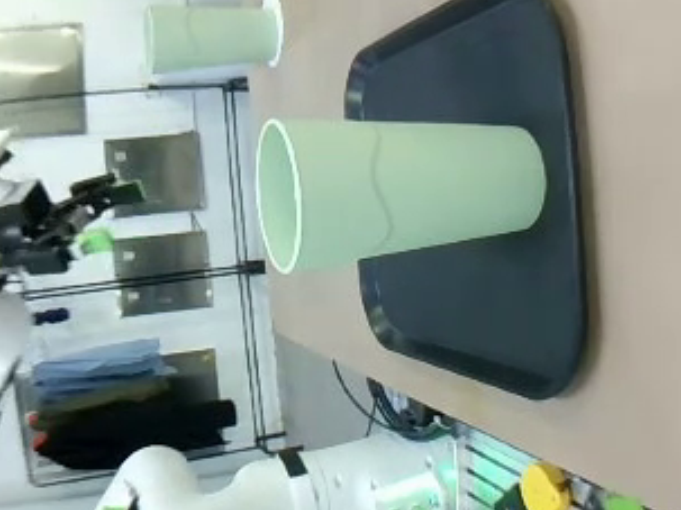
What's the range from the camera to the spot at (203, 234)? I need it in m. Leave out the unit.
4.28
Estimate the distance between the camera and the spot at (230, 266). I need it in m. Leave out the unit.
4.32
Q: distance between the spot at (378, 344) and the spot at (230, 266)? I need it in m. Leave out the unit.
3.60
